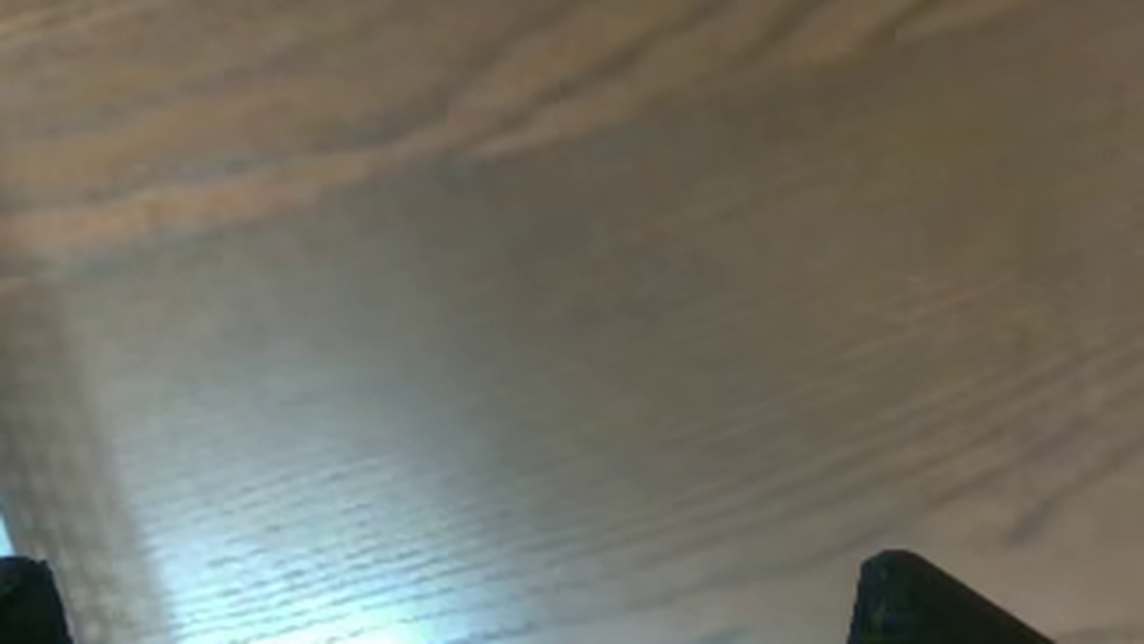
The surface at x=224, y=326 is 0 mm above the tabletop.
